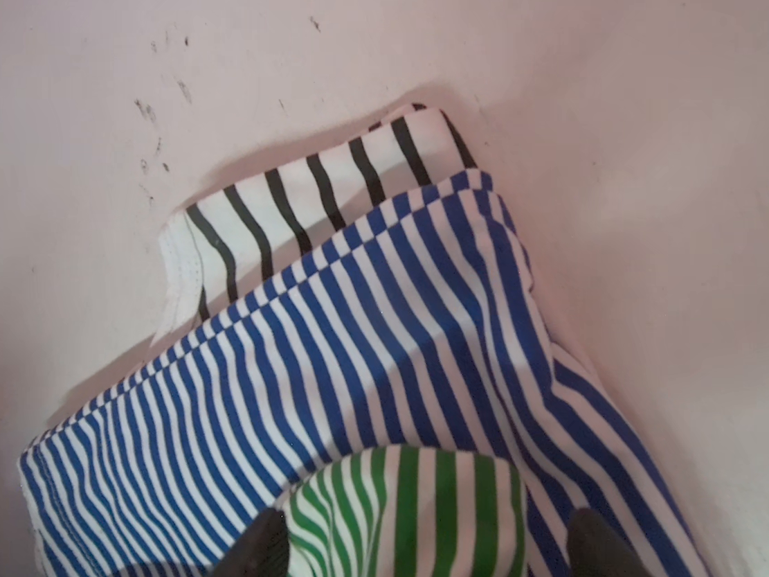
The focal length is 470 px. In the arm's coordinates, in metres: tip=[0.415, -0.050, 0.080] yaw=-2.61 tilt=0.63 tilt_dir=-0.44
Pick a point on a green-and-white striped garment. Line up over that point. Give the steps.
Green-and-white striped garment: pixel (407, 523)
Spot straight below the gripper: (468, 485)
Error right in the image: about -0.014 m
Error up in the image: about -0.008 m
Image right, in the arm's axes = (cos(yaw), sin(yaw)) = (cos(-2.61), sin(-2.61)) = (-0.862, -0.507)
Image up, in the arm's axes = (-sin(yaw), cos(yaw)) = (0.507, -0.862)
Move = error right * image right + error up * image up = -0.014 * (-0.862, -0.507) + (-0.008) * (0.507, -0.862) = (0.008, 0.014) m
New position = tip + move = (0.415, -0.050) + (0.008, 0.014) = (0.423, -0.036) m
Distance to move = sqrt(0.008^2 + 0.014^2) = 0.016 m
Lined up to begin with (within 0.02 m)? 0.016 < 0.02, so yes
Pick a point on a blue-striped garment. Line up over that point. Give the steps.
Blue-striped garment: pixel (388, 344)
Spot straight below the gripper: (468, 485)
Error right in the image: about -0.034 m
Error up in the image: about 0.031 m
Image right, in the arm's axes = (cos(yaw), sin(yaw)) = (cos(-2.61), sin(-2.61)) = (-0.862, -0.507)
Image up, in the arm's axes = (-sin(yaw), cos(yaw)) = (0.507, -0.862)
Move = error right * image right + error up * image up = -0.034 * (-0.862, -0.507) + 0.031 * (0.507, -0.862) = (0.045, -0.009) m
New position = tip + move = (0.415, -0.050) + (0.045, -0.009) = (0.460, -0.059) m
Distance to move = sqrt(0.045^2 + (-0.009)^2) = 0.046 m
Lined up to begin with (within 0.02 m)? 0.046 >= 0.02, so no
